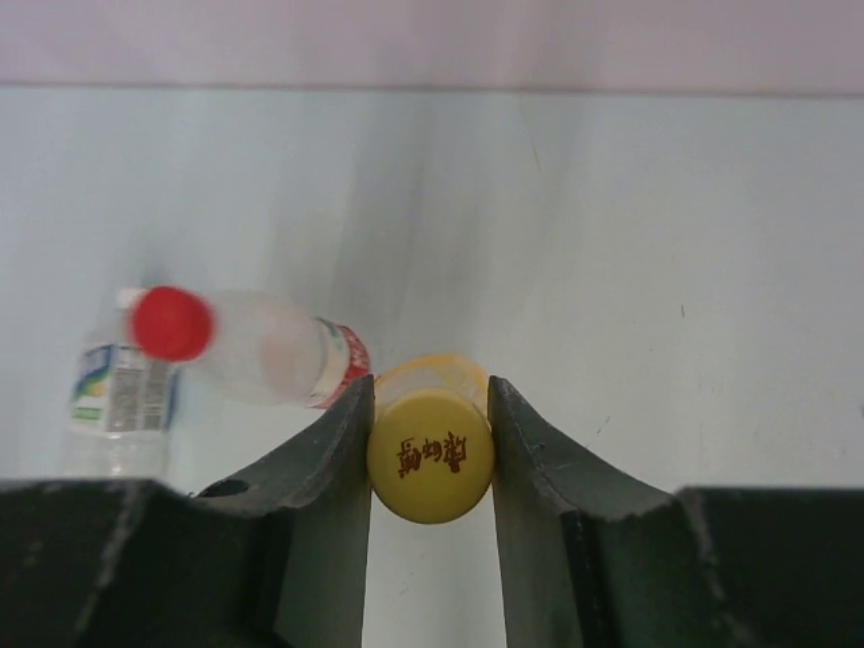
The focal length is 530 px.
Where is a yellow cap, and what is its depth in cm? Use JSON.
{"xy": [429, 452], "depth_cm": 11.5}
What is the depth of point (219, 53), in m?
0.46
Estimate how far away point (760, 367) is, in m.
0.38
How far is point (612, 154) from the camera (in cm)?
43.3
